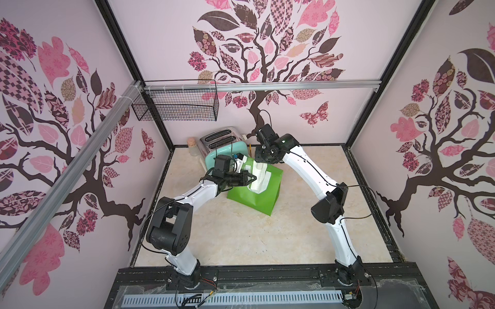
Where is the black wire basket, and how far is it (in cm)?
(149, 105), 97.8 cm
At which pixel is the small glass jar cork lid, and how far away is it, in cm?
(192, 141), 110.5 cm
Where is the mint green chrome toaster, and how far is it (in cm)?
(228, 140), 100.4 cm
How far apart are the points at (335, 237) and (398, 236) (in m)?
0.492
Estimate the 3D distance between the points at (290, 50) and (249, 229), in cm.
84.1
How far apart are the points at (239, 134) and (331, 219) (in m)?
0.674
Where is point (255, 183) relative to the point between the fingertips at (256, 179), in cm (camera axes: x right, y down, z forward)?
-0.5, 1.8, -0.5
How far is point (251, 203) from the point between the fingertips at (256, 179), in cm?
12.0
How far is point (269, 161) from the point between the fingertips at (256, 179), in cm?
13.6
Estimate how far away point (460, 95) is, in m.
0.608
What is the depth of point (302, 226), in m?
0.893
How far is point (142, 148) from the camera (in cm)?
97.2
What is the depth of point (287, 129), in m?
1.208
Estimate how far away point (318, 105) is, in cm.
107.4
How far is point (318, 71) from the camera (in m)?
0.915
